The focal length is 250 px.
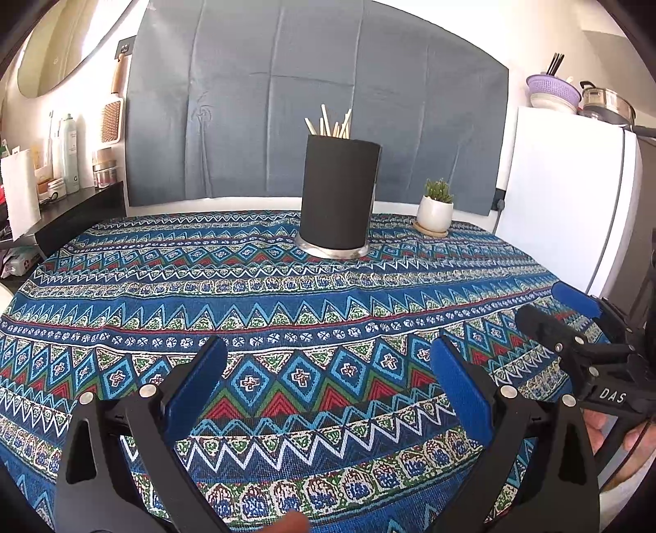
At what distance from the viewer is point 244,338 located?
19.6 cm

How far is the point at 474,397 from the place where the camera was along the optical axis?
67mm

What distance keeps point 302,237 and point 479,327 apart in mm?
267

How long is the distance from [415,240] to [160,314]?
1.362ft

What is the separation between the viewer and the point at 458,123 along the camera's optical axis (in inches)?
24.11

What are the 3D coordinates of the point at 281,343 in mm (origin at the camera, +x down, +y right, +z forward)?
(62, -37, 198)

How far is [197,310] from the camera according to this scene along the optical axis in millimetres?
217

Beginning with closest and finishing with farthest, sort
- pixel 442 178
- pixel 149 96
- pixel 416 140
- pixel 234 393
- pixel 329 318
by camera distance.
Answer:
pixel 234 393
pixel 329 318
pixel 149 96
pixel 416 140
pixel 442 178

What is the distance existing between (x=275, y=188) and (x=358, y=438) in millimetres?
580

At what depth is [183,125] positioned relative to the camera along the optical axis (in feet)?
1.512

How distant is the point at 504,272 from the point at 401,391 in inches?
14.09

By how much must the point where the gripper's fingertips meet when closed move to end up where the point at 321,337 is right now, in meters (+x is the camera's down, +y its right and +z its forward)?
(0.025, -0.004, 0.080)

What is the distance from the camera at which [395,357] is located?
0.196 m

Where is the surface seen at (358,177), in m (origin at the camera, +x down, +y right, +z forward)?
(-0.115, 0.040, 0.308)

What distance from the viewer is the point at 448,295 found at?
0.964 feet

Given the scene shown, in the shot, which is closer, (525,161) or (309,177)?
(309,177)

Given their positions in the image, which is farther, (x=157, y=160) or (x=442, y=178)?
(x=442, y=178)

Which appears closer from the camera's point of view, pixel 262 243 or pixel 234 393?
pixel 234 393

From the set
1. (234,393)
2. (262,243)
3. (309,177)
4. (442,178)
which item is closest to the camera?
(234,393)

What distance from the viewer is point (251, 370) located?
0.552 ft

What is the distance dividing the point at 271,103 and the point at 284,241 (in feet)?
1.203

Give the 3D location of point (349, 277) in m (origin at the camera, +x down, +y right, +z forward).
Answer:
(0.012, 0.026, 0.302)

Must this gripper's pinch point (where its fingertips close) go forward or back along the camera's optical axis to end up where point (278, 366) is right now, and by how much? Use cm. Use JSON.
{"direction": "forward", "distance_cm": 4.5}

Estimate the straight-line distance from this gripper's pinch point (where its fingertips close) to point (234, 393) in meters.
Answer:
0.082

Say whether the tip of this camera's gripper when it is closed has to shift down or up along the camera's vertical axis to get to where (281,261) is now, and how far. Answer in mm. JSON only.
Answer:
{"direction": "up", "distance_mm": 42}

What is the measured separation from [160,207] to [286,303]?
0.523 meters

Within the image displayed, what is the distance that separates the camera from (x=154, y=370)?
14.6cm
